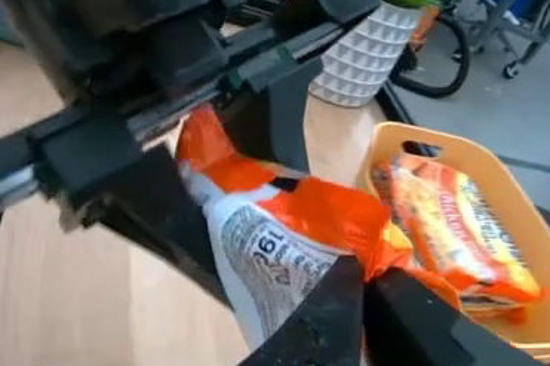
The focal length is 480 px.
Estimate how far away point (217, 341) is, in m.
0.282
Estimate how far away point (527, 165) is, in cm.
279.6
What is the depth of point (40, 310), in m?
0.250
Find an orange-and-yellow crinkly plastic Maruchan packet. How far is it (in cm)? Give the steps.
Location: (464, 248)
Opposite edges: (401, 155), (505, 311)
Span in pixels = sqrt((505 - 401)^2 + (311 - 155)^2) = 187 px
True span: about 14.0 cm
Distance from the camera = focal length * true span / span in pixels = 480 * 14.0 / 187 = 35.9 cm
